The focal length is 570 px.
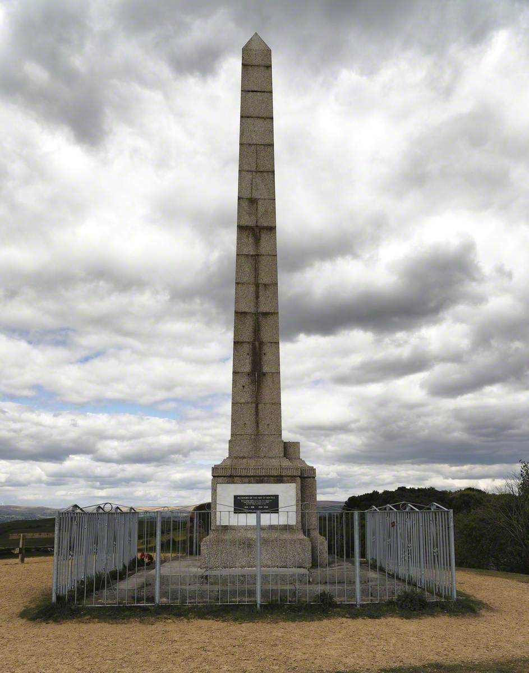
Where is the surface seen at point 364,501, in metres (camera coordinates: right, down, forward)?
(8.28, 13.66, 47.34)

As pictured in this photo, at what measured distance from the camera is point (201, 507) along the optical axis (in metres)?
15.8

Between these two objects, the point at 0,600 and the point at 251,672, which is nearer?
the point at 251,672

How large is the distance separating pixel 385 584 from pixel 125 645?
589 cm

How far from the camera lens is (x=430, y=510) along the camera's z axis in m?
11.6

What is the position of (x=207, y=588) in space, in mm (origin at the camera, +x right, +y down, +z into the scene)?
(-1165, 5124, 11625)

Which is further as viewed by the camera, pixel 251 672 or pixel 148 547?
pixel 148 547

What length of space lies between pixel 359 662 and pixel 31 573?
1296cm

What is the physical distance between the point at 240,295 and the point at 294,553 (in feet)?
21.8

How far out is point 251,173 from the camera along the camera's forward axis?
52.7 feet

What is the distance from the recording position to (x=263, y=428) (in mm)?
14742

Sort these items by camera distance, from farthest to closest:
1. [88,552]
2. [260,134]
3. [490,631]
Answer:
[260,134], [88,552], [490,631]

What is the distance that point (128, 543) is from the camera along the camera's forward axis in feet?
50.1

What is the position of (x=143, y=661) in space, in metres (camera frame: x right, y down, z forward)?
(-1.70, 4.56, 8.02)

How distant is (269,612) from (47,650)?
379 cm

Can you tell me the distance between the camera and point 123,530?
14.6 metres

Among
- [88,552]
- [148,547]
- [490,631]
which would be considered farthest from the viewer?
[148,547]

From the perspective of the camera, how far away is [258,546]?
36.3 ft

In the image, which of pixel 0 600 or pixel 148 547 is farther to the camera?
pixel 148 547

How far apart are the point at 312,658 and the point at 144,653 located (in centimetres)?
246

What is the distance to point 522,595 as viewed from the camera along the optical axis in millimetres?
13906

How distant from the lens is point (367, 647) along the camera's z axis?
8.62 m

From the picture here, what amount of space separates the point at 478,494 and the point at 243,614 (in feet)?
113
